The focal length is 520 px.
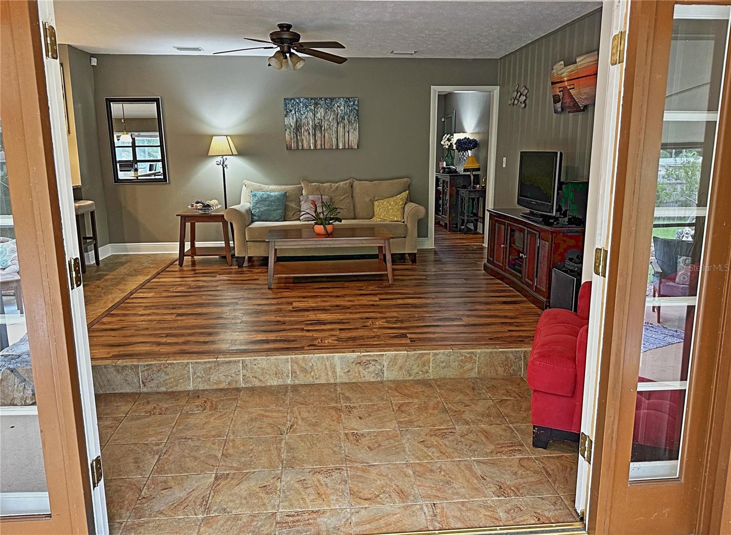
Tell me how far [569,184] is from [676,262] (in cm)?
268

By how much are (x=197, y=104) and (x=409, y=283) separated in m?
3.65

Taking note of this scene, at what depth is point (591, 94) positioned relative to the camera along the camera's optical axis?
4.40 metres

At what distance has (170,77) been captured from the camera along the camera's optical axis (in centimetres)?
652

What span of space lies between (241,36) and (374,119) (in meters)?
2.05

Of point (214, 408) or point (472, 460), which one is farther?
point (214, 408)

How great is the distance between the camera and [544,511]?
213cm

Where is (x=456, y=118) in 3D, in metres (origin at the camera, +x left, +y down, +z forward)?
(-1.65, -2.72, 9.55)

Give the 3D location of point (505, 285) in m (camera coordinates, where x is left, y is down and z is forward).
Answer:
(-1.38, 0.18, 5.16)

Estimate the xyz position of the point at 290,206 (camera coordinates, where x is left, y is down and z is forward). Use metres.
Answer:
(0.95, -0.77, 6.60)

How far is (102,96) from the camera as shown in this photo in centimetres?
650

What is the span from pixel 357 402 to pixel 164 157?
16.1ft

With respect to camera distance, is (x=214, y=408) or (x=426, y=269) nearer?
(x=214, y=408)

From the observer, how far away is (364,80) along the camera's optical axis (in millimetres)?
6715

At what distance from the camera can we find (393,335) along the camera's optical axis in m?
3.73

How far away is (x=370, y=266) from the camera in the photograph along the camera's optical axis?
17.8 feet

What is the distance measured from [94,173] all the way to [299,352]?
4563 millimetres

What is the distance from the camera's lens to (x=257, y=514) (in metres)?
2.13

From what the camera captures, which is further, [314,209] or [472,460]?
[314,209]

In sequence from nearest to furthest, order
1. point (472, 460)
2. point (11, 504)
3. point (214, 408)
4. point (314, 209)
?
point (11, 504) → point (472, 460) → point (214, 408) → point (314, 209)

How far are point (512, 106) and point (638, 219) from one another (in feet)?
16.5

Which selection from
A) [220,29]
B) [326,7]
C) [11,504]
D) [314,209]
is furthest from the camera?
[314,209]

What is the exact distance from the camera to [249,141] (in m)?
6.76
